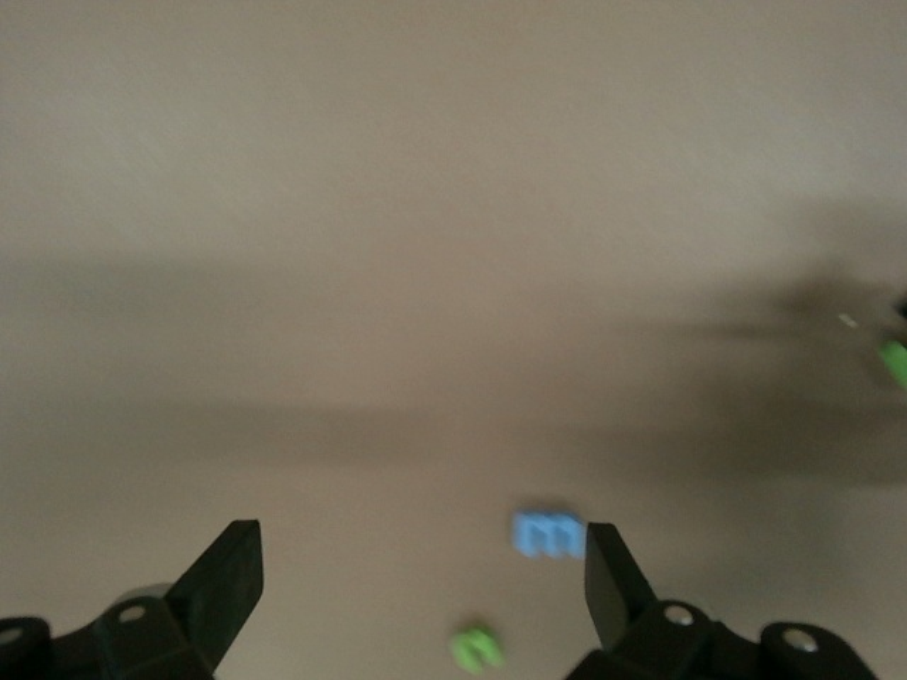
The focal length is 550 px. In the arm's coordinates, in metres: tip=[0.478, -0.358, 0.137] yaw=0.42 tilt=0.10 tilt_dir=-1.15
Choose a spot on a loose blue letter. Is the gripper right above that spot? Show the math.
Loose blue letter: at (546, 533)
Where the gripper would land: (439, 409)
Error right in the picture ≈ 0.060 m
Error up in the picture ≈ -0.075 m
Picture right, in the arm's axes = (cos(yaw), sin(yaw)) = (cos(0.42), sin(0.42)) = (0.913, 0.408)
Picture up, in the arm's axes = (-sin(yaw), cos(yaw)) = (-0.408, 0.913)
Move = error right × picture right + error up × picture up = 0.060 × (0.913, 0.408) + (-0.075) × (-0.408, 0.913) = (0.085, -0.044) m
Target = tip + move = (0.478, -0.358) + (0.085, -0.044) = (0.563, -0.402) m
Distance to move = √(0.085² + (-0.044)²) = 0.096 m
Lined up (within 0.02 m)? 0.096 ≥ 0.02, so no
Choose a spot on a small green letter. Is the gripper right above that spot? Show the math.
Small green letter: at (479, 646)
Where the gripper would land: (439, 409)
Error right in the picture ≈ 0.020 m
Error up in the picture ≈ -0.151 m
Picture right, in the arm's axes = (cos(yaw), sin(yaw)) = (cos(0.42), sin(0.42)) = (0.913, 0.408)
Picture up, in the arm's axes = (-sin(yaw), cos(yaw)) = (-0.408, 0.913)
Move = error right × picture right + error up × picture up = 0.020 × (0.913, 0.408) + (-0.151) × (-0.408, 0.913) = (0.080, -0.130) m
Target = tip + move = (0.478, -0.358) + (0.080, -0.130) = (0.558, -0.488) m
Distance to move = √(0.080² + (-0.130)²) = 0.153 m
Lined up (within 0.02 m)? 0.153 ≥ 0.02, so no
